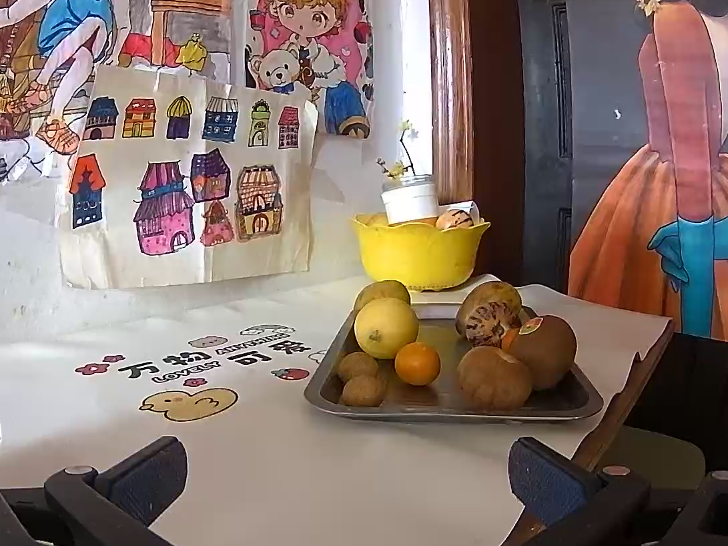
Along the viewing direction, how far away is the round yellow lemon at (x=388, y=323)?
The estimated depth of the round yellow lemon at (x=388, y=323) from the camera is 424 mm.
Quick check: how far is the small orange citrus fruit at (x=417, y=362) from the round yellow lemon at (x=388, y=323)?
Between the small orange citrus fruit at (x=417, y=362) and the round yellow lemon at (x=388, y=323), the distance is 59 mm.
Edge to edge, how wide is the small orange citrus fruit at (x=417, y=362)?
The span of the small orange citrus fruit at (x=417, y=362) from edge to edge is 34 mm.
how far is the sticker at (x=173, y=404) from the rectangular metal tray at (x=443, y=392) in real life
As the crow flies, the rectangular metal tray at (x=443, y=392) to the sticker at (x=173, y=404) is 202 mm.
